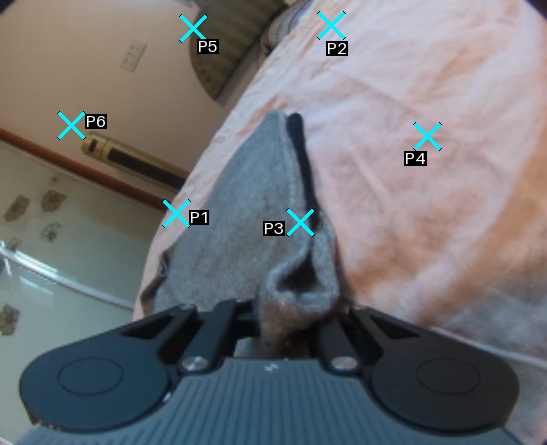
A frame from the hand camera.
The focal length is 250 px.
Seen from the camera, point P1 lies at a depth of 57.5 centimetres.
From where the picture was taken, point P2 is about 23.6 centimetres away.
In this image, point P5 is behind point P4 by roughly 79.8 centimetres.
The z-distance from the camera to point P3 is 12.9 centimetres.
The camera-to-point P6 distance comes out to 107.0 centimetres.
